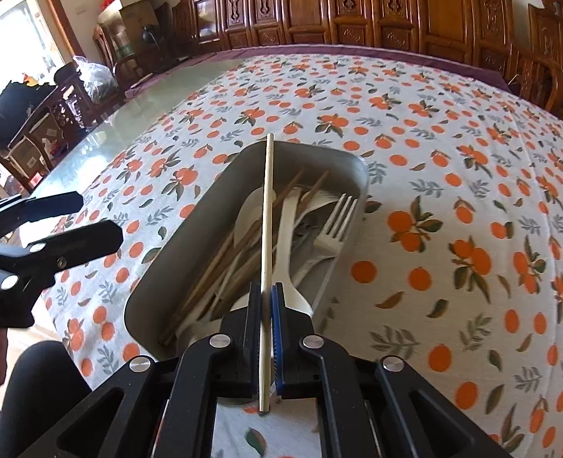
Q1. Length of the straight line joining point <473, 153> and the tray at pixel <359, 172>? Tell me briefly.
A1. ~8.1 inches

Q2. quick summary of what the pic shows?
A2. A black robot gripper holds a thin pale stick over a grey bin of utensils on a table with an orange floral tablecloth.

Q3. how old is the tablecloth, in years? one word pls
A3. Unknown

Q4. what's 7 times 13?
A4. 91

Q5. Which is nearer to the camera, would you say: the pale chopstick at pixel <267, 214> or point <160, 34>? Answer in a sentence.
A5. The pale chopstick at pixel <267, 214> is the nearer one.

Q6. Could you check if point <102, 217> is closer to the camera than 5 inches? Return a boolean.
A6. False

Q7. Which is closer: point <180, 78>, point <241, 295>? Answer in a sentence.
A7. That would be point <241, 295>.

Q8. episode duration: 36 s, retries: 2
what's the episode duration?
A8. 36 s

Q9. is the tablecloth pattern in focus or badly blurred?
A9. In focus

